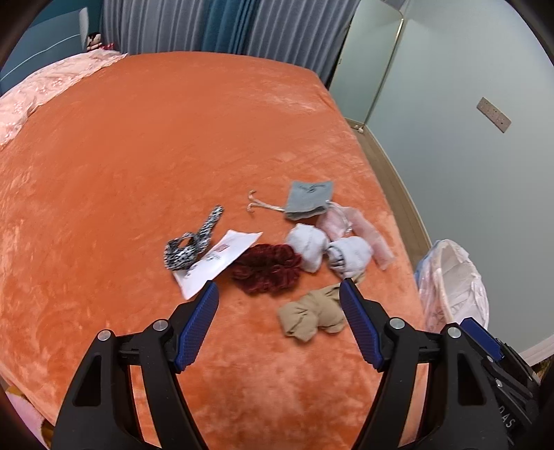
pixel (304, 205) depth from viewpoint (mm)	317
pixel (329, 182) to pixel (234, 299) dist (mm)	249
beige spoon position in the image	Beige spoon not visible.
viewer distance to the orange bedspread near (138, 172) (mm)	308
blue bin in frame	N.
